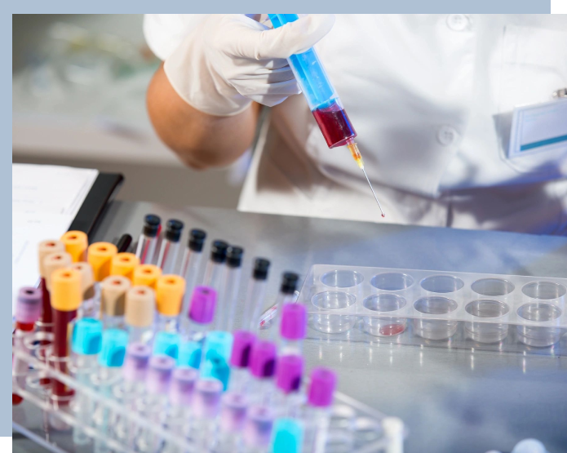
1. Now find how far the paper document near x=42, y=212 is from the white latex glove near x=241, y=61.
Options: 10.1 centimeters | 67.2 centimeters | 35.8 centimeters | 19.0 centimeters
19.0 centimeters
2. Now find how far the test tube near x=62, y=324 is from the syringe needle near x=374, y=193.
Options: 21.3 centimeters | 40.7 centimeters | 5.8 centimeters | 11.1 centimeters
21.3 centimeters
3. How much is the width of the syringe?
1.9 centimeters
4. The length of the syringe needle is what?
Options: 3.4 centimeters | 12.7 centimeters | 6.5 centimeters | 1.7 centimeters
3.4 centimeters
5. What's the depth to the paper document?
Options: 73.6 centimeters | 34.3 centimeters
73.6 centimeters
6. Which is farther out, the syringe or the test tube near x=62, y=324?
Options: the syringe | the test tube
the syringe
